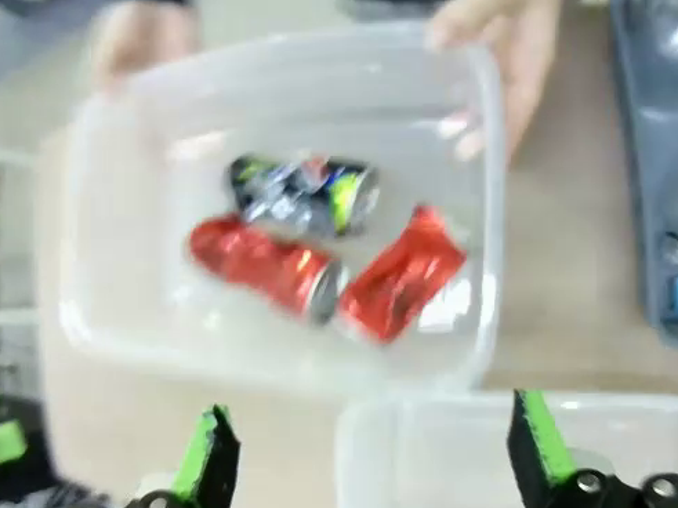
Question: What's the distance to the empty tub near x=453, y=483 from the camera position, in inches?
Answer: I'd say 17.9 inches.

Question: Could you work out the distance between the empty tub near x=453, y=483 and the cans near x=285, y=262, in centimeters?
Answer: Straight line: 29.7 centimeters.

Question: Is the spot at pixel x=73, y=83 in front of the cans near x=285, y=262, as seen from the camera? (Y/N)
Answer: N

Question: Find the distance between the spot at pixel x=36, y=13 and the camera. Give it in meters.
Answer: It's 2.270 meters away.

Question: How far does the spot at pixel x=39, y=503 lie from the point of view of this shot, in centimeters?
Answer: Roughly 189.7 centimeters.

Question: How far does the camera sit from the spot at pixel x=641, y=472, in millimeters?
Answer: 380 millimeters.

